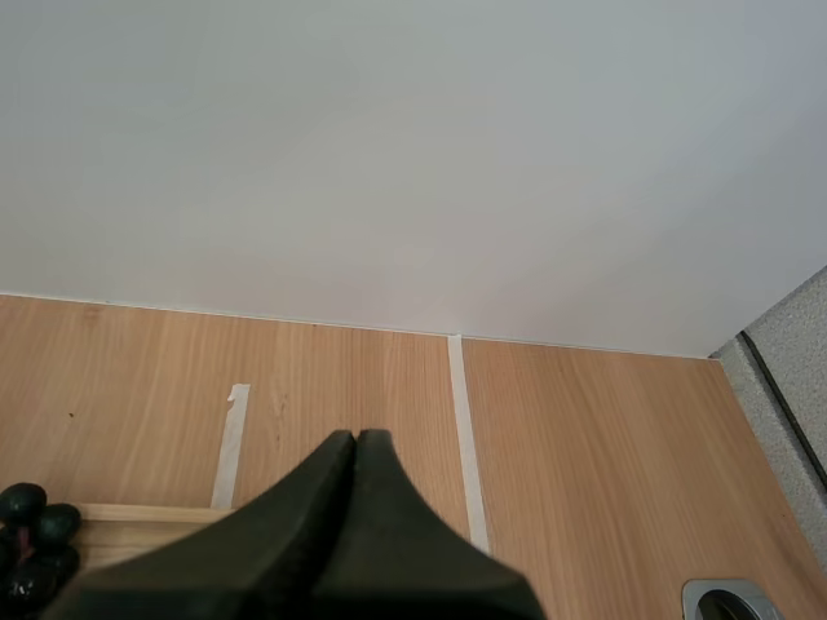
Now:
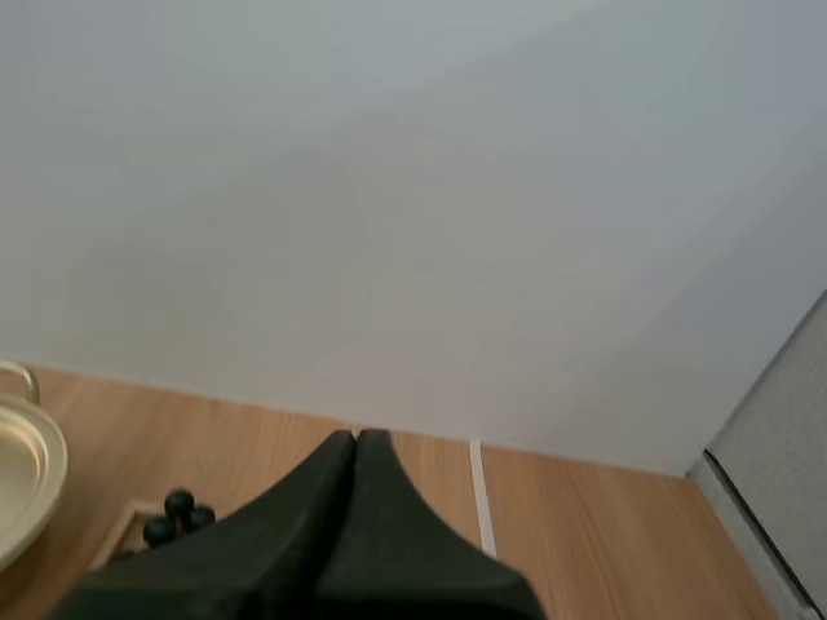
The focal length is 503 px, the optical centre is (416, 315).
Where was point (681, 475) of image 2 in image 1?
[704, 358]
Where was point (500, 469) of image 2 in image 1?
[487, 371]
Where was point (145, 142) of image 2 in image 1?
out of view
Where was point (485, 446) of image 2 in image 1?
[467, 339]
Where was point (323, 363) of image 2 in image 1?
[232, 254]
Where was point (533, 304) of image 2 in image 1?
[546, 159]
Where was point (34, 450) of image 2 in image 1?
out of view
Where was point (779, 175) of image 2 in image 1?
out of view
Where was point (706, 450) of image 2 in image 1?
[741, 331]
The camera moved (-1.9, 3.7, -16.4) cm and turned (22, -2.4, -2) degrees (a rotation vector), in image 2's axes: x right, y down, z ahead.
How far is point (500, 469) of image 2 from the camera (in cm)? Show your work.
Match in image 1: (487, 371)
Lens distortion: small
Without the rotation = (487, 371) rotated by (-22, 2.4, 2) degrees = (514, 591)
Disparity in y = 591 - 469 = 122 px
Pixels from centre = 591 - 315 = 276 px
Depth = (focal length × move down - pixels from centre × move ahead) / disparity = (503 × 3.7 - 276 × (-16.4)) / 122 = (1861.1 - (-4526.4)) / 122 = 6387.5 / 122 = 52.4 cm
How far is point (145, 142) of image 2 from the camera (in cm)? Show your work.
Match in image 1: out of view, so can't triangulate
Depth ≈ 38.1 cm
